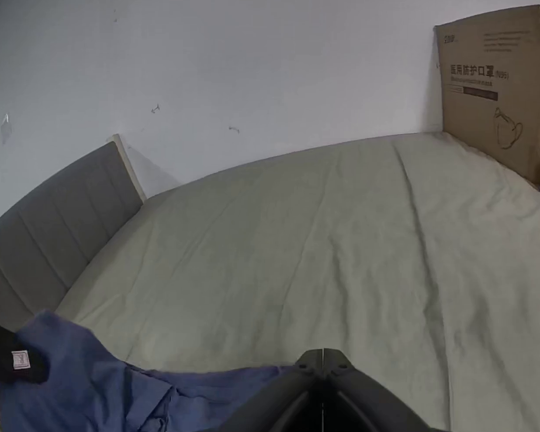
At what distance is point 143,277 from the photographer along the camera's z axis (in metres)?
0.54

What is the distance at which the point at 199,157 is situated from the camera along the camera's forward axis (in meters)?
1.15

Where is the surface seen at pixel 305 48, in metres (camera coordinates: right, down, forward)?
(0.106, -0.680, 0.862)

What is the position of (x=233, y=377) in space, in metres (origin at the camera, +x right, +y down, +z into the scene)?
(-0.052, 0.186, 0.253)

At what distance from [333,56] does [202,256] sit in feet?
2.92

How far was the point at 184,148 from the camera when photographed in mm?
1138

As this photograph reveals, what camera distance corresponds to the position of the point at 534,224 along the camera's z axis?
0.938 feet

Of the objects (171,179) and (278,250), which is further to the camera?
(171,179)

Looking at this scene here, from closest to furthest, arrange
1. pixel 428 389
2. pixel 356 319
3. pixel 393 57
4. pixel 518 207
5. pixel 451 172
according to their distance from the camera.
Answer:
pixel 428 389, pixel 356 319, pixel 518 207, pixel 451 172, pixel 393 57

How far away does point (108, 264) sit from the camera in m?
0.70

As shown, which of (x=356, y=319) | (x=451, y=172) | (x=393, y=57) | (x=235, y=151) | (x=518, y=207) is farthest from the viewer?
(x=235, y=151)

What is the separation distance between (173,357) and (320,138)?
0.97m

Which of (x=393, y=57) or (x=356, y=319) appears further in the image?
(x=393, y=57)

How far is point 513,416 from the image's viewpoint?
96mm

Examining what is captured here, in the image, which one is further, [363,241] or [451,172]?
[451,172]

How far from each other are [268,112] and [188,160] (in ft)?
1.45

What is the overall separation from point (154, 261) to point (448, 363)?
0.63m

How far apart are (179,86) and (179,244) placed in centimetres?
76.5

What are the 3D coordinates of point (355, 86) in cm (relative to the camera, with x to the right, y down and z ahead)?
(32.3, -54.9, 90.7)

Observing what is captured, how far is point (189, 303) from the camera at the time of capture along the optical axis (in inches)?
16.29

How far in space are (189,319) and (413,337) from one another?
338 millimetres

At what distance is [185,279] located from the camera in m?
0.48

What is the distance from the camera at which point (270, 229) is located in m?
0.54
